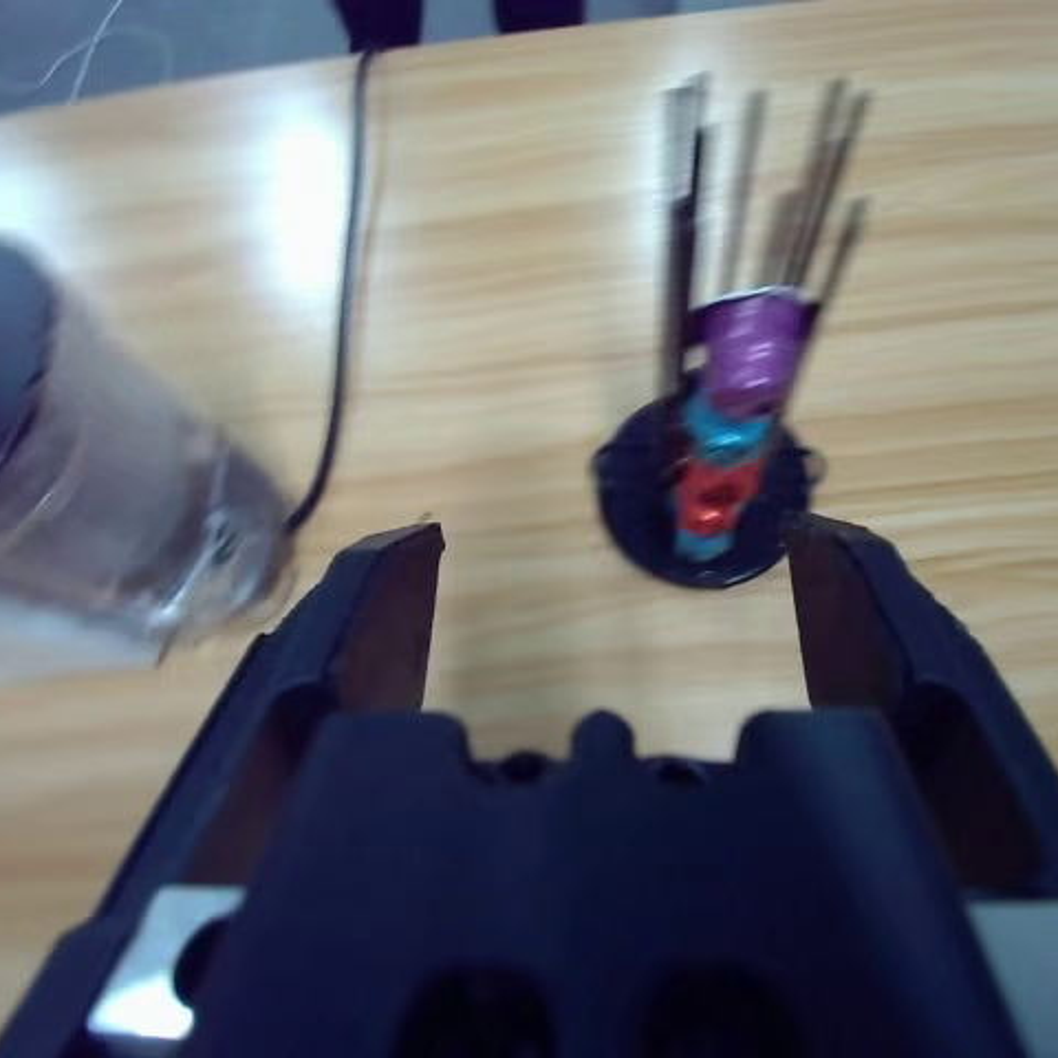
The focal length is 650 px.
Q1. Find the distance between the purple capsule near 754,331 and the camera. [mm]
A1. About 177 millimetres from the camera.

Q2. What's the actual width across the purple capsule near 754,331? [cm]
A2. Somewhere near 2.5 centimetres.

